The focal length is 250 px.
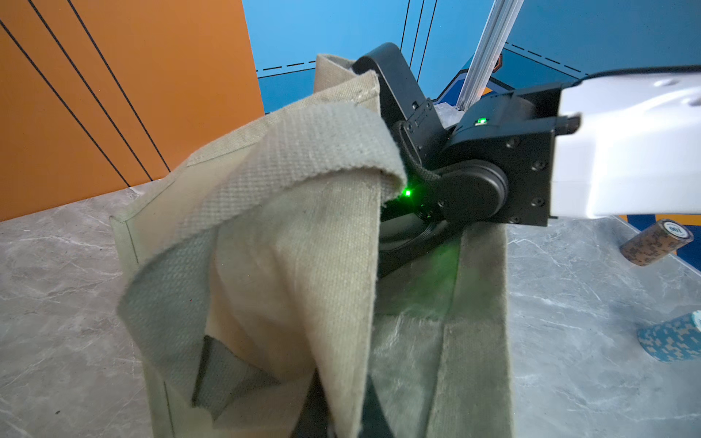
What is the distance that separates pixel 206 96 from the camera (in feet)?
1.40

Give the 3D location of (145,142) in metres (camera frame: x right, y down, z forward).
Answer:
(-0.345, -0.118, 0.429)

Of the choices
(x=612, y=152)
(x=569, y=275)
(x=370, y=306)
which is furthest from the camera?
(x=569, y=275)

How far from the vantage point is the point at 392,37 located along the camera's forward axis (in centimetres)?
52.1

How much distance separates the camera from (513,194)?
14.2cm

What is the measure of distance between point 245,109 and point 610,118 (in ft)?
1.64

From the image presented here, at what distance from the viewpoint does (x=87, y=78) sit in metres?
0.34

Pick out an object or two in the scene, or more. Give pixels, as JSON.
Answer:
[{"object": "small brown cylinder", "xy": [656, 243]}]

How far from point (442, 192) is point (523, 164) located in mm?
43

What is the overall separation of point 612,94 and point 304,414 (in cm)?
18.0

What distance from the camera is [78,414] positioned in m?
0.26

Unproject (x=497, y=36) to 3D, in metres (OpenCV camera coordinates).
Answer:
(0.386, -0.417, 0.611)

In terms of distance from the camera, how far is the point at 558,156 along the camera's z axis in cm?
12.0

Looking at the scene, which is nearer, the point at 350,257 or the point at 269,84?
the point at 350,257

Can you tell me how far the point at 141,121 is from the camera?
1.332ft

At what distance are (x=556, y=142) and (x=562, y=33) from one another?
2.086 ft

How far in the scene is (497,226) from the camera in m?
0.16

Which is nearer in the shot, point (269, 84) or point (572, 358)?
point (572, 358)
